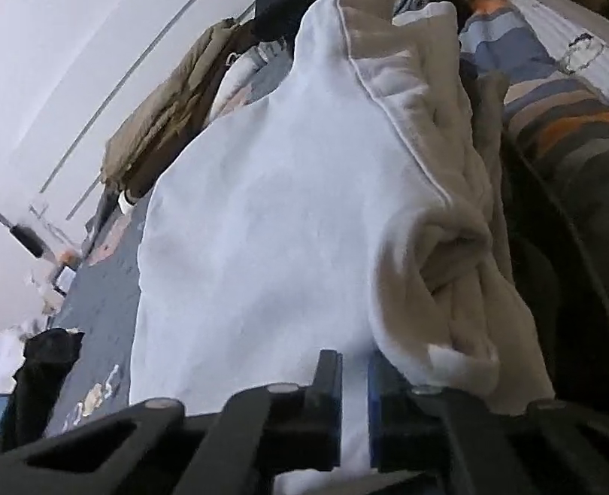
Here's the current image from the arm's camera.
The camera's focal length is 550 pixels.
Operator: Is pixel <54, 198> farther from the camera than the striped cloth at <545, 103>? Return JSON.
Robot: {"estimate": true}
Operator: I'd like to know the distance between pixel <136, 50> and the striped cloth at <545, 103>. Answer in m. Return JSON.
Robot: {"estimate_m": 1.74}
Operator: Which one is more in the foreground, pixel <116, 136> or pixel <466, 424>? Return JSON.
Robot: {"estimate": "pixel <466, 424>"}
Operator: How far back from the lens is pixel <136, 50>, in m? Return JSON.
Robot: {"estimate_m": 1.82}
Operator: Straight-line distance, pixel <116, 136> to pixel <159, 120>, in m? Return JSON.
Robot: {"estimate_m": 0.23}
